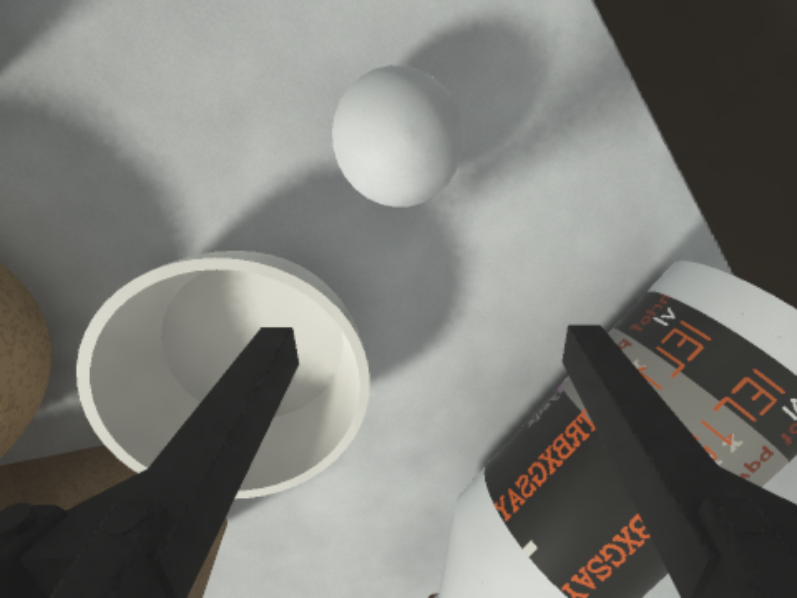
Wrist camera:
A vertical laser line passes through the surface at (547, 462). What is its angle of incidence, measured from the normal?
around 77°
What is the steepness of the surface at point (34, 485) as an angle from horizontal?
around 90°
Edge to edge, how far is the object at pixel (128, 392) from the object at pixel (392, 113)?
around 3 centimetres
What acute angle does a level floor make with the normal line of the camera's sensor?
around 70°
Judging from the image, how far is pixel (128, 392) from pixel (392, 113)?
around 12 centimetres
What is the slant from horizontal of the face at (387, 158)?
around 22°
